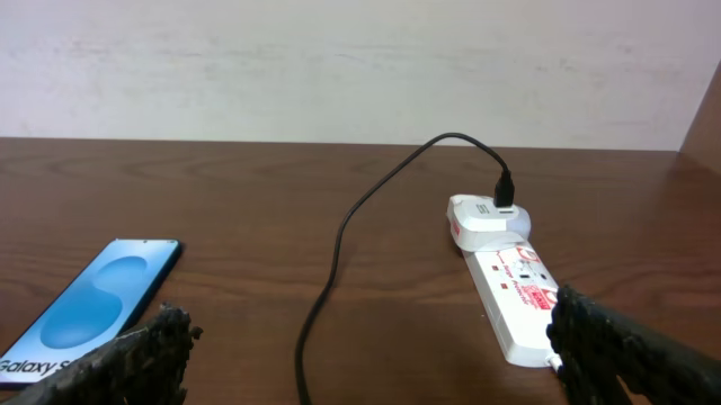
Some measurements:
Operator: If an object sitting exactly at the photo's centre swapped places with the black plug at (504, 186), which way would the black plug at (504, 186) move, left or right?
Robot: left
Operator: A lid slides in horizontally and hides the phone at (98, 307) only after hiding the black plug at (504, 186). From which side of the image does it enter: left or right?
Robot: right
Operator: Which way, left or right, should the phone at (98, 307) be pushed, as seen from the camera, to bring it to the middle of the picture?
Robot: right
